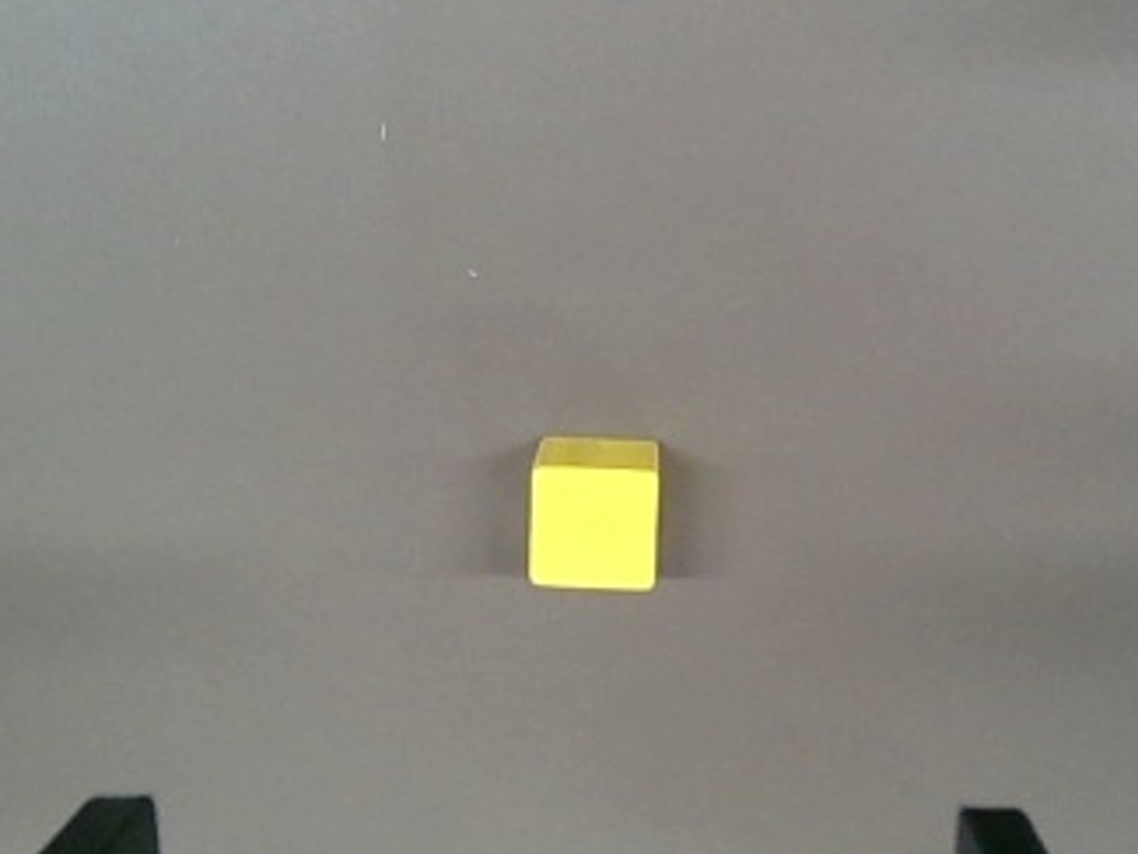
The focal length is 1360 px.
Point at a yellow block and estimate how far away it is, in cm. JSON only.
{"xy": [593, 516], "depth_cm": 52.8}
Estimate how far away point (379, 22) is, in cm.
54.3
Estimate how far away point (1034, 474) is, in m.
0.577
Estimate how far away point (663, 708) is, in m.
0.601
